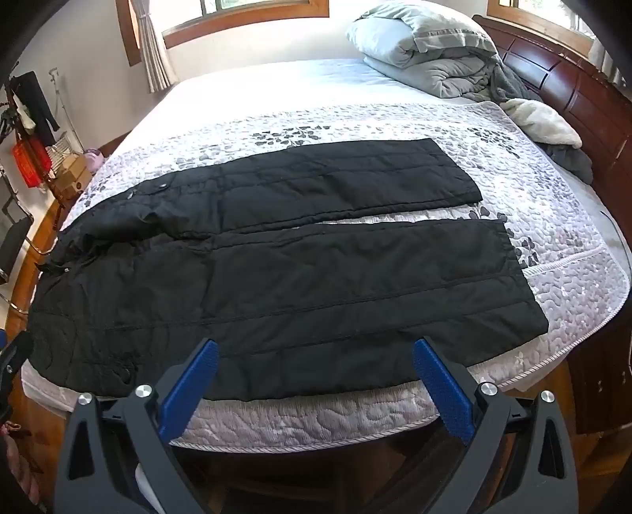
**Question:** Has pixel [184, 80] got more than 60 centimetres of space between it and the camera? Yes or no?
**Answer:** Yes.

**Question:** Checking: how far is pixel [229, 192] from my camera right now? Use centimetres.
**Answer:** About 32.7 centimetres.

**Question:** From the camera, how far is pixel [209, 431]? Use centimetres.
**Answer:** It's about 18.3 centimetres away.

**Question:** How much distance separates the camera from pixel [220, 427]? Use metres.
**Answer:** Roughly 0.185 metres.

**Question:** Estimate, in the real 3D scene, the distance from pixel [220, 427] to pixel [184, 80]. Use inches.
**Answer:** Roughly 83.3 inches.

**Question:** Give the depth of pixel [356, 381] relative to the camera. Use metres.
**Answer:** 0.196 metres.

